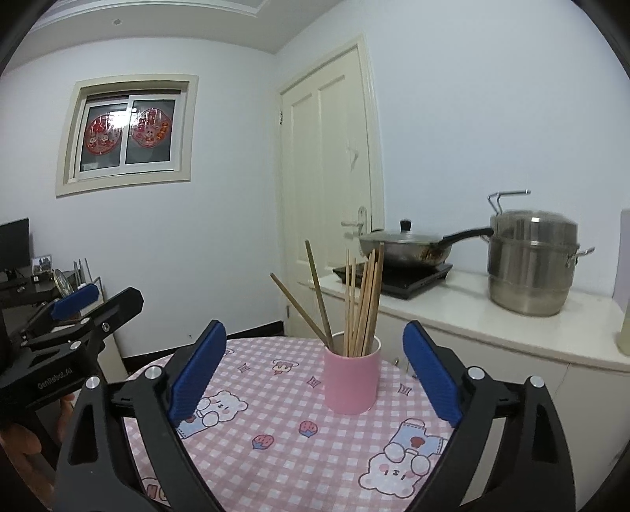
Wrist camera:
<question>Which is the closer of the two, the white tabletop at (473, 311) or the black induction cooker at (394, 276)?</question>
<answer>The white tabletop.</answer>
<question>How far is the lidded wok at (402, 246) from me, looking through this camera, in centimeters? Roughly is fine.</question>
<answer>64 cm.</answer>
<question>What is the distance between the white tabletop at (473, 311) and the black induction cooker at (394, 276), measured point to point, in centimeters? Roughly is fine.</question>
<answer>26 cm.</answer>
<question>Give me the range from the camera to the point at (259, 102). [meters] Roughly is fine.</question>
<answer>1.65 m.</answer>
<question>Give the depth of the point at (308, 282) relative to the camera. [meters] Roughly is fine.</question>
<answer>1.65 m.</answer>
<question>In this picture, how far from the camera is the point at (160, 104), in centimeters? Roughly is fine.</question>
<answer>127 cm.</answer>
